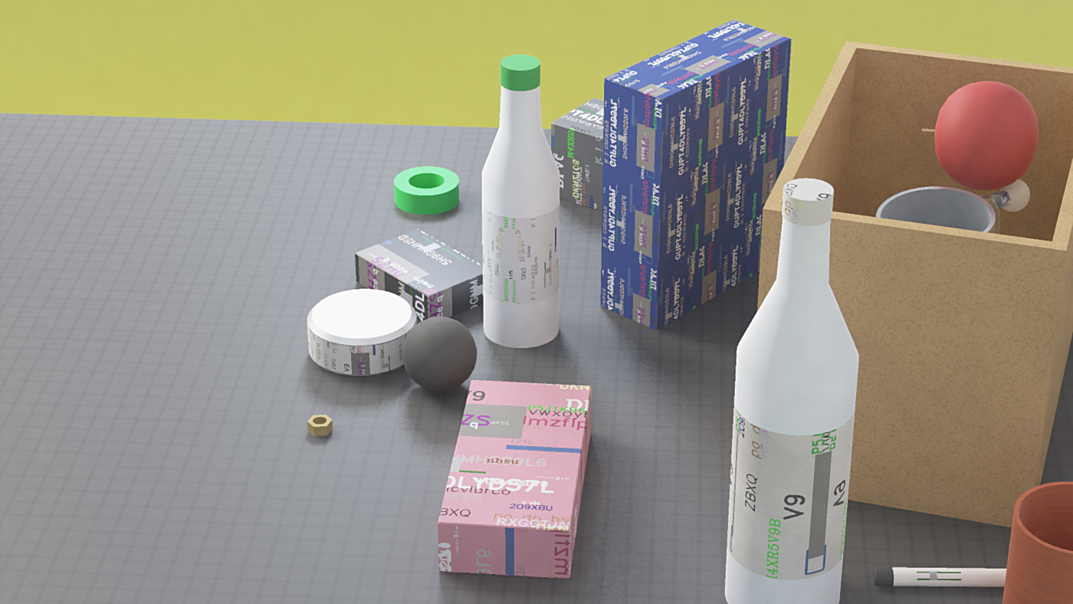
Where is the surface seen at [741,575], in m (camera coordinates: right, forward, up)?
(0.133, 1.490, -0.178)

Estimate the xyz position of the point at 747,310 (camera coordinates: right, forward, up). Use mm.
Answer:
(171, 1859, -7)

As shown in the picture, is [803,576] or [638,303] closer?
[803,576]

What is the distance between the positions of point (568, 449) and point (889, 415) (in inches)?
8.81

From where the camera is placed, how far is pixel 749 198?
1.87 metres

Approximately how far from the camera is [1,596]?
1523 mm

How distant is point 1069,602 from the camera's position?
143.0 cm

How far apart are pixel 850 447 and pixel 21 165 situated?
952 millimetres

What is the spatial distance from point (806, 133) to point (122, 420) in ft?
1.80

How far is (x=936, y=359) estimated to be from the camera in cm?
154.8

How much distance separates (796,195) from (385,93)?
305.6cm

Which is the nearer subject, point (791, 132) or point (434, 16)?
point (791, 132)

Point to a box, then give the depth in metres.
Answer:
[516,480], 1.571 metres

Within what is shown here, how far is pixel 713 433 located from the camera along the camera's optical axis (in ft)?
5.57

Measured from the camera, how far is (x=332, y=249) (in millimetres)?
1951

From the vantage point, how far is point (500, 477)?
1574mm

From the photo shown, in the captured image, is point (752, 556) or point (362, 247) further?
point (362, 247)

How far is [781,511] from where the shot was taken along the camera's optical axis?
1.45m
